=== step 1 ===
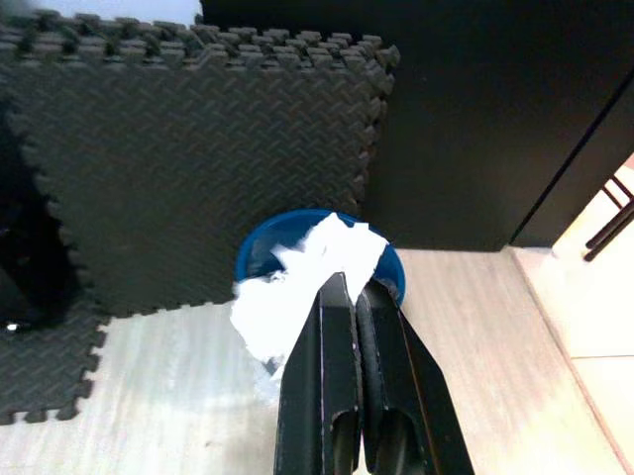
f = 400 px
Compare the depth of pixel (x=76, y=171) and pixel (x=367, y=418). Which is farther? pixel (x=76, y=171)
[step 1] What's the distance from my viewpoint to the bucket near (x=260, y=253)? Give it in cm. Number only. 70.6
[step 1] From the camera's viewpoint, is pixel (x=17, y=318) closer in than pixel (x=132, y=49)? Nope
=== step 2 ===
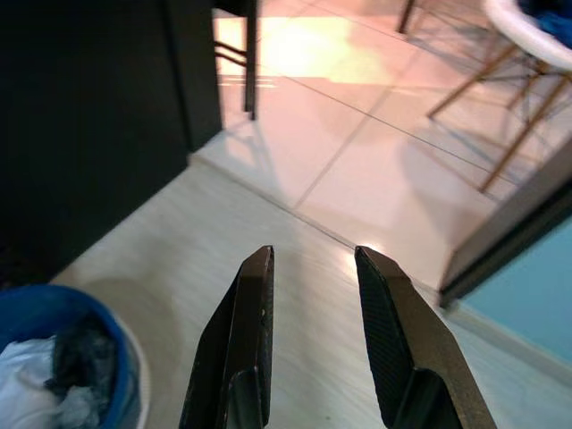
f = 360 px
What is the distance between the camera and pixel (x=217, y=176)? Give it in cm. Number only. 102.7
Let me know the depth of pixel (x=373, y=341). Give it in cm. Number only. 9.0
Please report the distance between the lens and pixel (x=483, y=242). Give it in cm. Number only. 77.5
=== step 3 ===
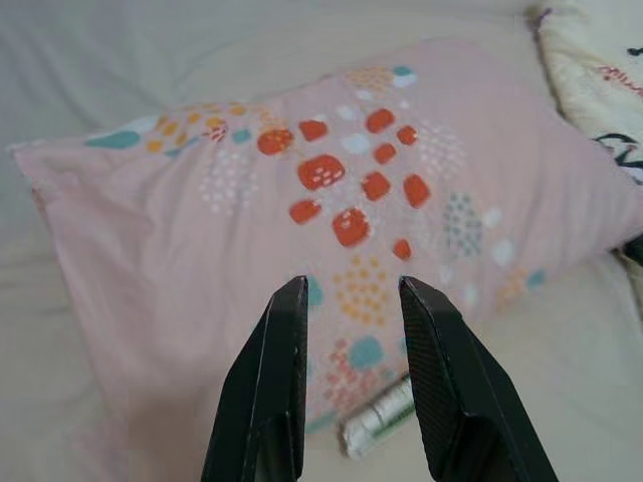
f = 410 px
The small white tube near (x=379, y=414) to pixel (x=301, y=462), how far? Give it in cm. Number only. 32.0
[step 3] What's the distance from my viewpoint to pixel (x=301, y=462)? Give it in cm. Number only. 8.1
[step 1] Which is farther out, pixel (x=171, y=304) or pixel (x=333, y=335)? pixel (x=171, y=304)
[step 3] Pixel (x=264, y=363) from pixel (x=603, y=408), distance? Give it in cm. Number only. 48.5
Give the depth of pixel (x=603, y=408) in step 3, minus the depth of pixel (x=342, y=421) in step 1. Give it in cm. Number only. 36.0
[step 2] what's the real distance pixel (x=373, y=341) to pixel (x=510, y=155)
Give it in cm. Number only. 109.9
